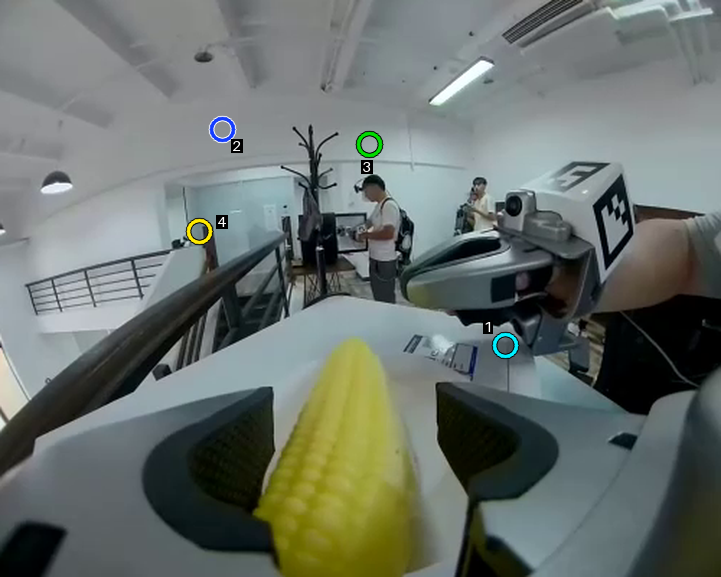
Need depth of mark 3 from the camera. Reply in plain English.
The range from the camera to mark 3 is 329 cm.
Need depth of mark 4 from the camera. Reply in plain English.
From the look of it, mark 4 is 418 cm from the camera.
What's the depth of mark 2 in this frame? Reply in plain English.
Mark 2 appears at a camera distance of 269 cm.
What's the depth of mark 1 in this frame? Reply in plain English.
From where the picture was taken, mark 1 is about 20 cm away.
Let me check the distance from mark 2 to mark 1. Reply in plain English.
The straight-line distance between mark 2 and mark 1 is 436 cm.
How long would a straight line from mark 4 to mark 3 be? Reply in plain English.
The distance of mark 4 from mark 3 is about 408 cm.
